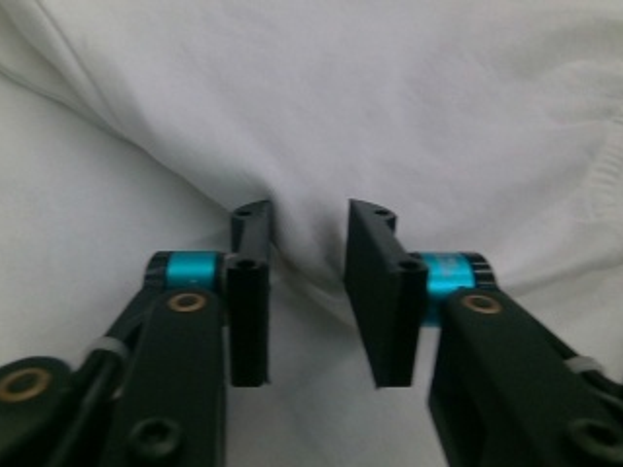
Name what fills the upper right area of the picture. It is a piece of white fabric with soft folds.
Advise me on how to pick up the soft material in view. Close the jaws gently on the raised fold between them and lift slowly so it doesn't slip or snag.
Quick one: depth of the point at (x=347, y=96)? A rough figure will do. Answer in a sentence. I'd say 16 centimeters.
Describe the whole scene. A black two-fingered gripper with bright blue bands reaches in from the bottom of the view. Its open jaws are on either side of a fold in some white cloth, which covers the rest of the picture.
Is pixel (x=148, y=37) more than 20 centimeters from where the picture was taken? no
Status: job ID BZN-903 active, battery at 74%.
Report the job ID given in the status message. The job ID is BZN-903.
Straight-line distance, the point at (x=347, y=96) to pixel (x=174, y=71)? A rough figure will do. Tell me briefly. Roughly 6 centimeters in a straight line.
